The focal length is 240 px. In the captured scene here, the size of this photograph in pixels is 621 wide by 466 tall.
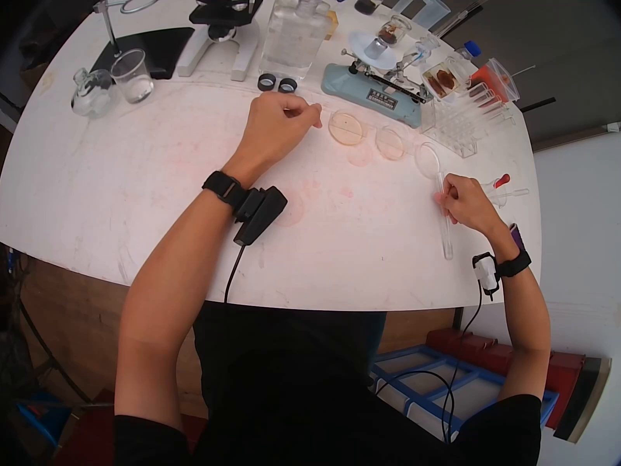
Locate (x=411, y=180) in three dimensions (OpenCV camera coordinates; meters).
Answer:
(0.169, -0.090, 0.374)

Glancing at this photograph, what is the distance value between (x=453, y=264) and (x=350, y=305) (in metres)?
0.227

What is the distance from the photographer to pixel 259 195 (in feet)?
0.796

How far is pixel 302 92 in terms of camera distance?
1.077 ft

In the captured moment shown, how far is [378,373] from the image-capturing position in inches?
38.34

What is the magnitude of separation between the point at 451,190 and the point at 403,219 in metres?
0.112

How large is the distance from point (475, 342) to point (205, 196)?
5.050 feet

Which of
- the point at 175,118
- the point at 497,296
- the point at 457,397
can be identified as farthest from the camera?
the point at 457,397

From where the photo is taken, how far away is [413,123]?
1.239 ft

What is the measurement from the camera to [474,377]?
29.42 inches

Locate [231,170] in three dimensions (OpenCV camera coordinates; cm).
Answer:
(-8.3, -6.5, 23.4)

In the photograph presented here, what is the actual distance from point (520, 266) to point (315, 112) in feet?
1.196

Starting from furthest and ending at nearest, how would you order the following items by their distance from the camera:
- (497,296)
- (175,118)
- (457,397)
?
(457,397), (497,296), (175,118)

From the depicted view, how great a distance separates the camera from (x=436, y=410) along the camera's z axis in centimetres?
59.8

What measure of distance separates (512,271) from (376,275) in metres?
0.222

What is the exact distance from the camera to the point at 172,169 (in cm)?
26.3

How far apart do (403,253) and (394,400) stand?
0.757 m

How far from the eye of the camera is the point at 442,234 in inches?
15.29

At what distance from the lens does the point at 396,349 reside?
1266mm

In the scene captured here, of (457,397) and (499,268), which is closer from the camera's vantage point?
(499,268)

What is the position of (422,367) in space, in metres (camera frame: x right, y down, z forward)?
(0.561, 0.686, 0.978)

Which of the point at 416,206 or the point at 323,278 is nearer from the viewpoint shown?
the point at 323,278
